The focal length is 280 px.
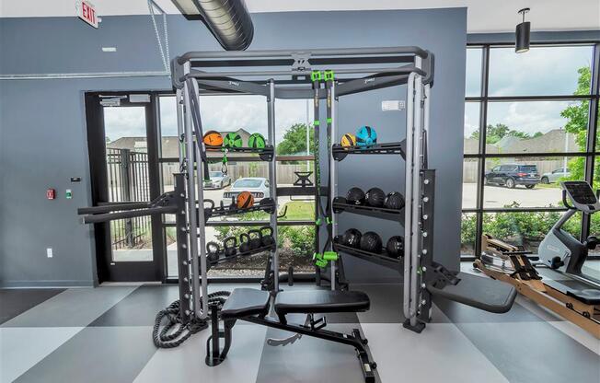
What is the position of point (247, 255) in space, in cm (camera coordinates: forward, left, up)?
(294, 55, -66)

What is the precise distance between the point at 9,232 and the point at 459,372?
514 cm

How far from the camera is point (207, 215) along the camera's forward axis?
8.70 feet

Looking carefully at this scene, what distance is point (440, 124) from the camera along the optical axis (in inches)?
138

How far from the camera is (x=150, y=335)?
8.60 feet

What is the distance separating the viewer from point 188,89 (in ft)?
8.09

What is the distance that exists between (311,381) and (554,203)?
471 cm

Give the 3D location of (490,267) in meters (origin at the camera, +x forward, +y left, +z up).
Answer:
(3.71, -2.50, -0.99)

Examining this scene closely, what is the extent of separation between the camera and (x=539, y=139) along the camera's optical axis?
4320 mm

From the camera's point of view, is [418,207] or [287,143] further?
[287,143]

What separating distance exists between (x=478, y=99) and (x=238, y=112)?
11.3ft

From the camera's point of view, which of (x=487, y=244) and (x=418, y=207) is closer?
(x=418, y=207)

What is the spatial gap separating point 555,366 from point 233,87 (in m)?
3.56

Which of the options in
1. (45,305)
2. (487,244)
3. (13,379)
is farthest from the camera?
(487,244)

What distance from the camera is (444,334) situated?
255cm

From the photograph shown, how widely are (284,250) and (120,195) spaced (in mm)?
2322

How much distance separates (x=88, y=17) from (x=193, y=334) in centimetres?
328

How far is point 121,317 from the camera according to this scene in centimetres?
293

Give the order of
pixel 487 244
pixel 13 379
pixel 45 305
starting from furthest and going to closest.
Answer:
pixel 487 244, pixel 45 305, pixel 13 379

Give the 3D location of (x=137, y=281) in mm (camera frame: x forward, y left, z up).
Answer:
(3809, 2177, -1203)

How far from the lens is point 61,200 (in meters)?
3.56

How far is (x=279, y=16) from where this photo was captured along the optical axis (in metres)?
3.41

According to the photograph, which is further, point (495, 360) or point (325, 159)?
point (325, 159)
